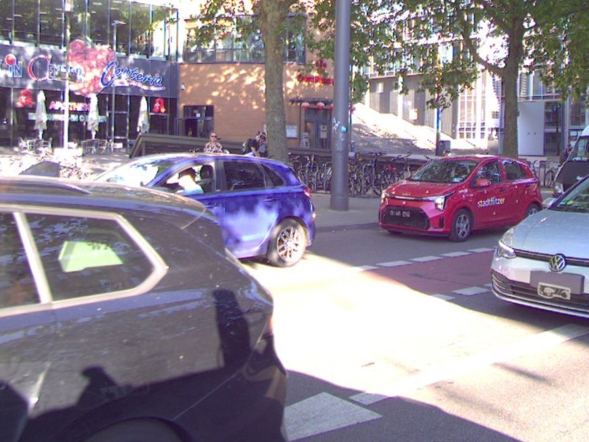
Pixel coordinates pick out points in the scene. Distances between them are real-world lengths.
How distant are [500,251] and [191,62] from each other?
41.0 meters

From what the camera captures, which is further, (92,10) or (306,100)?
(92,10)

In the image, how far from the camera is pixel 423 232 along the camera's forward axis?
12.4 meters

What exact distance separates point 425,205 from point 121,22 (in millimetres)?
34131

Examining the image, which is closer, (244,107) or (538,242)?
(538,242)

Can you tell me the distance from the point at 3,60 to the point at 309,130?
22.0 m

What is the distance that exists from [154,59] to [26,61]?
28.0 ft

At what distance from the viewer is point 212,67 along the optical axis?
44596 mm

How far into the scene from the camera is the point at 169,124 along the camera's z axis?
1822 inches

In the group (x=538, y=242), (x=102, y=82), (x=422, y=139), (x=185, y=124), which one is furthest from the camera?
(x=422, y=139)

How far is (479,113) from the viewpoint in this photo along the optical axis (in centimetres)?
7021

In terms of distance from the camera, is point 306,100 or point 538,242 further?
point 306,100

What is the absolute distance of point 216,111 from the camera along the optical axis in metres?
44.8

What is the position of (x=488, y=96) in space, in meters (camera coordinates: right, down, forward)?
(20.59, -12.79, 70.83)

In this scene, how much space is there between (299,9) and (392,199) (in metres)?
7.81

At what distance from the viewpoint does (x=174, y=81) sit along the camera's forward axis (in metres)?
45.5

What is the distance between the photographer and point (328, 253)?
395 inches

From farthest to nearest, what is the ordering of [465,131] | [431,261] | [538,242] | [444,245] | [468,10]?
[465,131]
[468,10]
[444,245]
[431,261]
[538,242]

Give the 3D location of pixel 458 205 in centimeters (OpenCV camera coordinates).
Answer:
(280, -26, 1156)

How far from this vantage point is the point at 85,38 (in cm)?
4126

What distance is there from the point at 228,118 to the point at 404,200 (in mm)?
34007

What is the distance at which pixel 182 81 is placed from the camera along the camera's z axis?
45628 mm

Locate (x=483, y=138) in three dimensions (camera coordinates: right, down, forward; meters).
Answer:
(20.17, -8.57, 71.78)
